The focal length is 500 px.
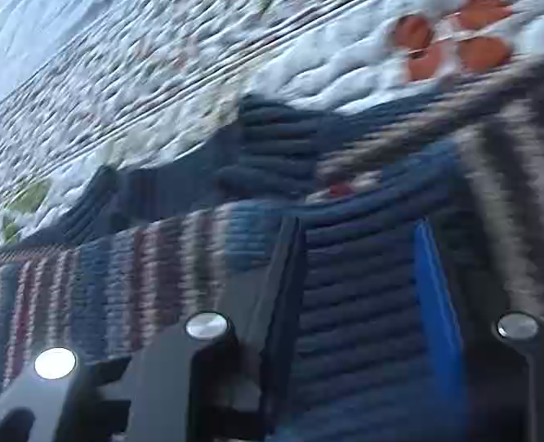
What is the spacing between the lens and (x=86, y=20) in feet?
1.574

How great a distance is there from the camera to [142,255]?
23.3 centimetres

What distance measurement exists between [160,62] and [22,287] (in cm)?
18.1

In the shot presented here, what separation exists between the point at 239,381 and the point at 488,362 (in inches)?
1.60

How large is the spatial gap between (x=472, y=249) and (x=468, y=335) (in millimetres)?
75

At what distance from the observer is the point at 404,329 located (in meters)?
0.150

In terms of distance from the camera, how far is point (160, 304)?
217mm

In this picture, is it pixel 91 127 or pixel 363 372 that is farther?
pixel 91 127

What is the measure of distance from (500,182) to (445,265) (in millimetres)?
65

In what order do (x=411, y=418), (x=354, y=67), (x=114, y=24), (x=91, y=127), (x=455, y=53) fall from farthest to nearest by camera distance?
(x=114, y=24) > (x=91, y=127) > (x=354, y=67) > (x=455, y=53) > (x=411, y=418)

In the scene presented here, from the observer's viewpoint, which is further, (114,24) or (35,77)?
(35,77)

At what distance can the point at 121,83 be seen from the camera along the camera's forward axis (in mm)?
362

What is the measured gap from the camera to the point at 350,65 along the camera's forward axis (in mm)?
229

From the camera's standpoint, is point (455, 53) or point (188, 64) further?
point (188, 64)

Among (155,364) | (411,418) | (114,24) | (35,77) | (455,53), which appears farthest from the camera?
(35,77)

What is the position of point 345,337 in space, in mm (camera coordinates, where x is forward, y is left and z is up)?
(160, -22, -39)

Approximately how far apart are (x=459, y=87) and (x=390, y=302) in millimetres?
86

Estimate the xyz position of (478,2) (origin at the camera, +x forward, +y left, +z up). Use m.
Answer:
(0.192, -0.090, 0.095)

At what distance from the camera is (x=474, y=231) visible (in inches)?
5.87

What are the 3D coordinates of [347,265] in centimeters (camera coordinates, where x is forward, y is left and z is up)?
(16.7, -2.5, -1.5)

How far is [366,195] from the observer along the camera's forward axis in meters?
0.173

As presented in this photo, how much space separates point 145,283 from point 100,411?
154 millimetres

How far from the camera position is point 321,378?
160mm
